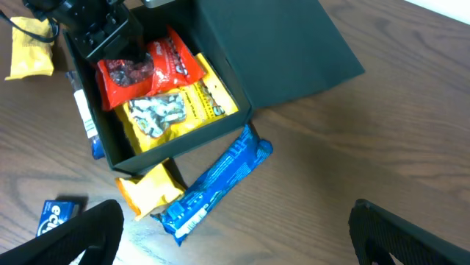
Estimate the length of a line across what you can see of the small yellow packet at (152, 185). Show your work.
Real size ≈ 6.6 cm
Edges: (125, 200), (171, 176)
Size in the image = √((171 − 125)² + (200 − 176)²) = 52 px
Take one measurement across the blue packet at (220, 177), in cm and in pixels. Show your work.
Real size ≈ 16.8 cm
Edges: (166, 230), (259, 140)
Size in the image = √((259 − 166)² + (230 − 140)²) = 129 px
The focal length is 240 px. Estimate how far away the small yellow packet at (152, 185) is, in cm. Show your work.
Distance = focal length × real size ÷ size in the image = 240 × 6.6 ÷ 52 = 30.5 cm
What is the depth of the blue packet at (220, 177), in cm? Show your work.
Distance = focal length × real size ÷ size in the image = 240 × 16.8 ÷ 129 = 31.3 cm
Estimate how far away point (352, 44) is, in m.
0.43
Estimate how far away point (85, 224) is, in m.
0.08
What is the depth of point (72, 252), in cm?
7.0
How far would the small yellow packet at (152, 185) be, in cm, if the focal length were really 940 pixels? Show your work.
Distance = focal length × real size ÷ size in the image = 940 × 6.6 ÷ 52 = 119.3 cm
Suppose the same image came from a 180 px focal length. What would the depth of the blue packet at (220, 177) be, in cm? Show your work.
Distance = focal length × real size ÷ size in the image = 180 × 16.8 ÷ 129 = 23.4 cm
